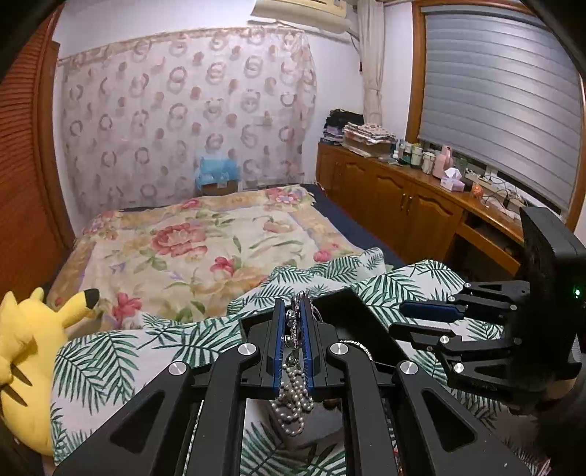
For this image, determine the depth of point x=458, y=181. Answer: About 41.2in from the camera.
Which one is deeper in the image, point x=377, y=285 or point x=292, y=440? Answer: Point x=377, y=285 sits farther back.
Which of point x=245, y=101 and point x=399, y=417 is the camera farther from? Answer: point x=245, y=101
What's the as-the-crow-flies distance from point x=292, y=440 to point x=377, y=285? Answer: My estimate is 9.9in.
